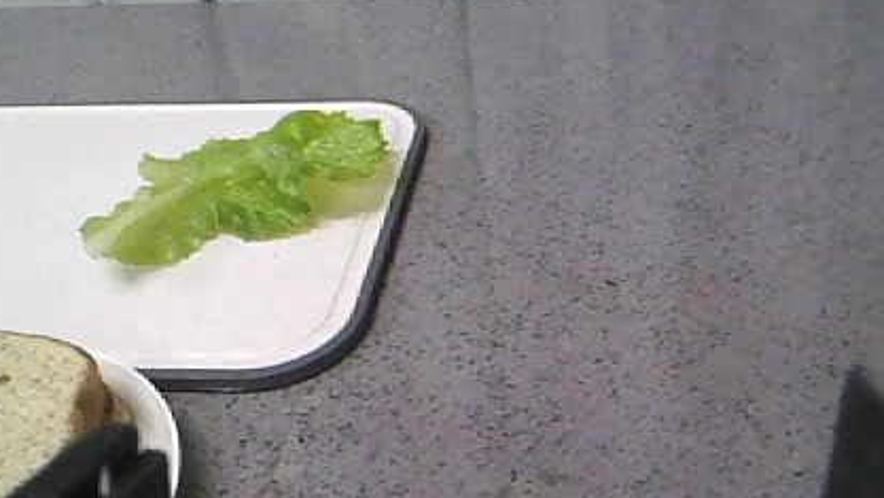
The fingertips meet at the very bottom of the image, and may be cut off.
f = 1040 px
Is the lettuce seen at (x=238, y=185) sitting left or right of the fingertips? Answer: left
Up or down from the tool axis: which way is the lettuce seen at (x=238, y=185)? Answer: down
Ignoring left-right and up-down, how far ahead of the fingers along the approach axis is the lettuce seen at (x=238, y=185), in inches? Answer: 15.5
